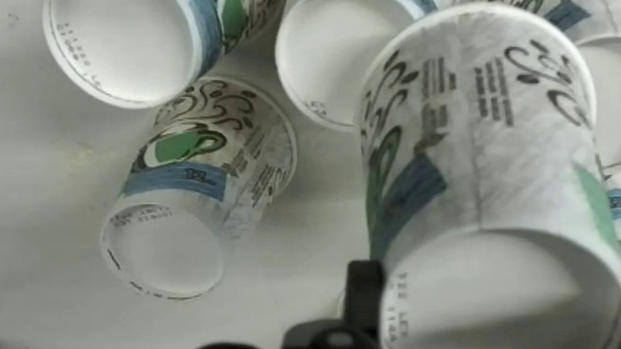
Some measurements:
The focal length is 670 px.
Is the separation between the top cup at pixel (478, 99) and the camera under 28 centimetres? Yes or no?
yes
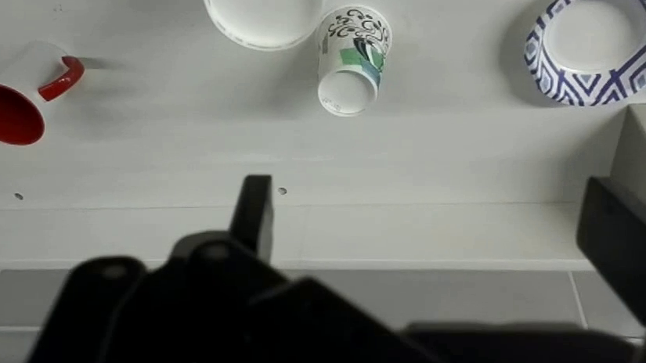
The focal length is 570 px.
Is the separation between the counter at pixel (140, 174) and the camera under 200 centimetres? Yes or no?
yes
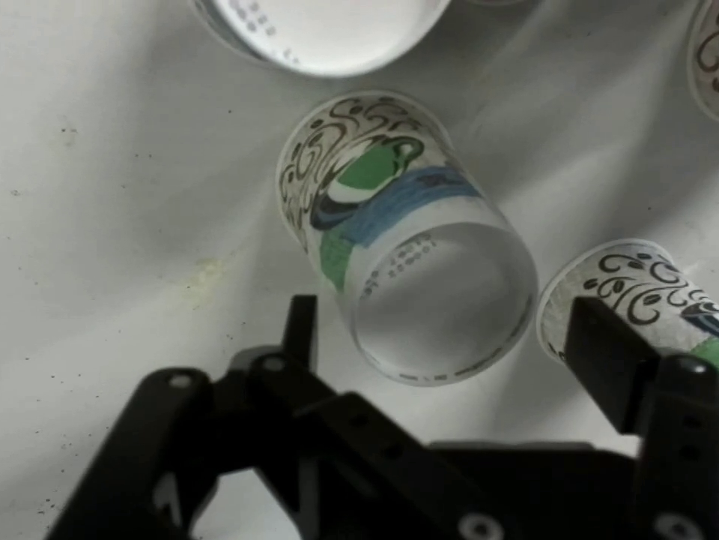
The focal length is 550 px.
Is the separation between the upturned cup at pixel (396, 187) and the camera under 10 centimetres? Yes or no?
no
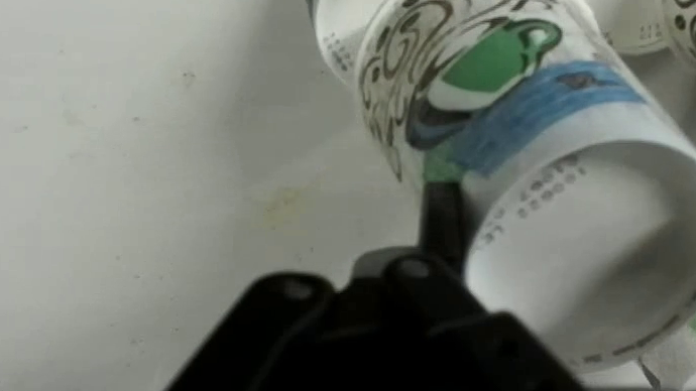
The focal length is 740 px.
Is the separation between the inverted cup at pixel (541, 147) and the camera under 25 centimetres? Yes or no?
yes
